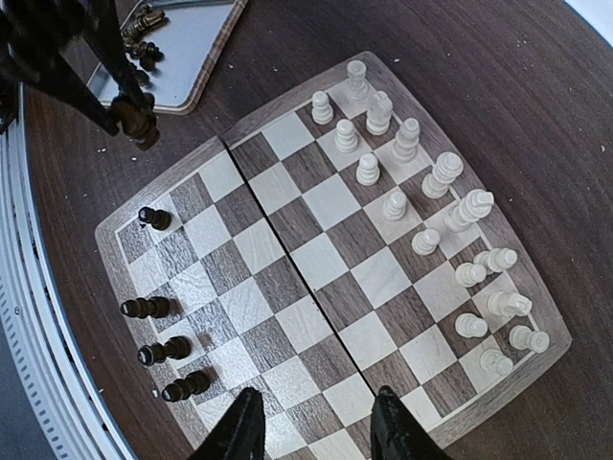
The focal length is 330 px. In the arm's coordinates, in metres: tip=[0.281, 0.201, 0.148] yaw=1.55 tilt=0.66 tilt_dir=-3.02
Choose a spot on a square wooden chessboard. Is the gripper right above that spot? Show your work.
Square wooden chessboard: pixel (307, 302)
Spot straight below the gripper: (335, 352)
Gap right in the image ≈ -0.018 m
Gap up in the image ≈ 0.034 m
Image right, in the arm's axes = (cos(yaw), sin(yaw)) = (cos(1.55), sin(1.55)) = (0.021, 1.000)
Image up, in the arm's axes = (-sin(yaw), cos(yaw)) = (-1.000, 0.021)
Move = gap right * image right + gap up * image up = -0.018 * (0.021, 1.000) + 0.034 * (-1.000, 0.021) = (-0.034, -0.017) m
Goal = tip + move = (0.281, 0.201) + (-0.034, -0.017) = (0.247, 0.184) m
Distance to move = sqrt((-0.034)^2 + (-0.017)^2) = 0.038 m
Lined up (within 0.02 m)? 0.038 >= 0.02, so no
